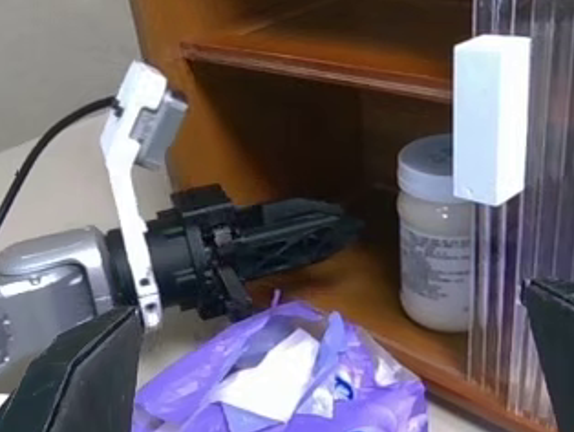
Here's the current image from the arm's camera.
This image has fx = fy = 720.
whether the surface at <571, 92> is farther from the viewer than the surface at <216, 151>
Yes or no?
=> No
the depth at the surface at <159, 414> (cm)? No need to be exact. Tell me briefly.
=> Roughly 26 cm from the viewpoint.
How far from the camera would you say the surface at <121, 198> is (cm)? No need to be exact. Tell me briefly.
=> It's about 31 cm away.
does the surface at <26, 246> exceed 64 cm in distance from the camera
Yes or no?
=> No
Distance of the surface at <434, 407> from camera < 60 cm? Yes or no?
=> Yes
